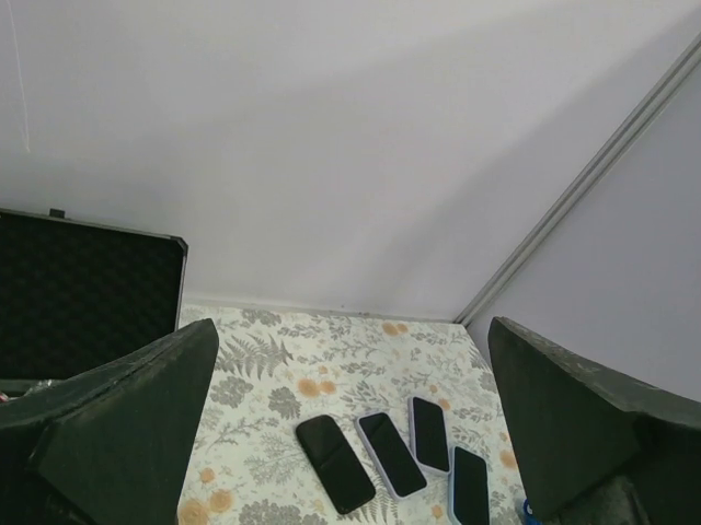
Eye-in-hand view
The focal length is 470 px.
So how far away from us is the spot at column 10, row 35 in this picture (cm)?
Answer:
51.4 centimetres
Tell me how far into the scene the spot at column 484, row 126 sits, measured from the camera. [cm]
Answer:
82.0 centimetres
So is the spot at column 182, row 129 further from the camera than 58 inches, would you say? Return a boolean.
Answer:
false
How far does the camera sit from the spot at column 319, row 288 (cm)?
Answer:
96.2 centimetres
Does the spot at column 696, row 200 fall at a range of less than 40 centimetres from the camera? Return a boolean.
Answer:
false
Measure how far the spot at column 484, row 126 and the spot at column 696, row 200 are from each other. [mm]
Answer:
398 millimetres
